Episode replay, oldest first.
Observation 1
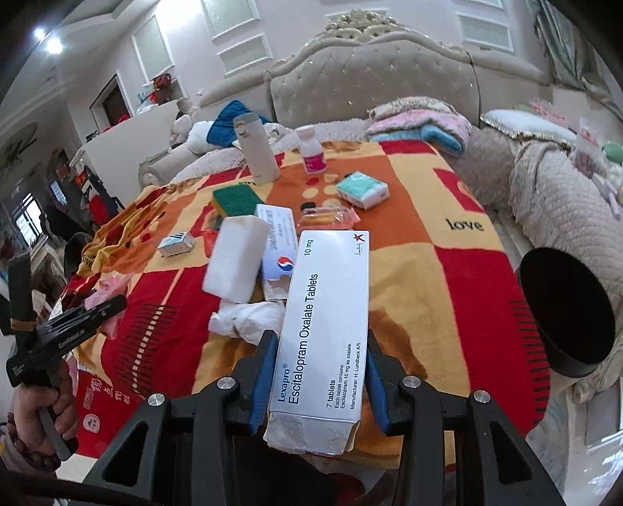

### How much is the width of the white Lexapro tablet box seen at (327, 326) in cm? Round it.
My estimate is 4 centimeters.

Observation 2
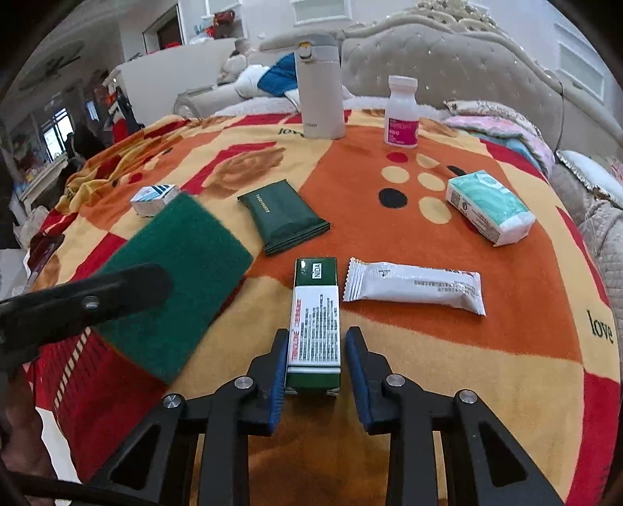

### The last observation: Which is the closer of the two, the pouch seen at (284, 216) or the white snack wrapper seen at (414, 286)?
The white snack wrapper is the nearer one.

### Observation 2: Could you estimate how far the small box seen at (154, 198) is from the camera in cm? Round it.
21 centimeters, roughly.

